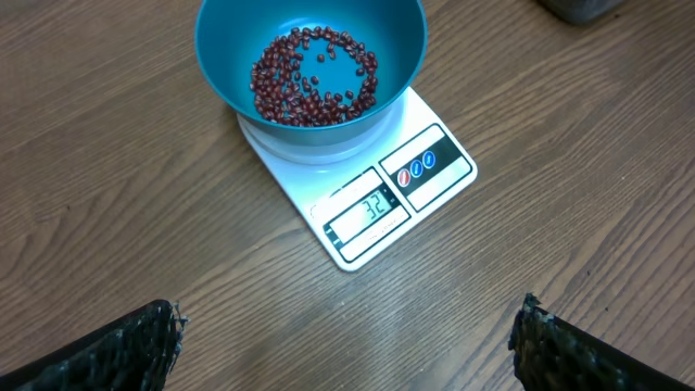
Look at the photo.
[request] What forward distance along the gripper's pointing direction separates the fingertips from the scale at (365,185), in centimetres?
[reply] approximately 20.4 centimetres
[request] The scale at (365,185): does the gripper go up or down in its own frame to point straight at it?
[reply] down
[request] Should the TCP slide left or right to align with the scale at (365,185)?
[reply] right
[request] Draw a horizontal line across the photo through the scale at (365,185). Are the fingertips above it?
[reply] no
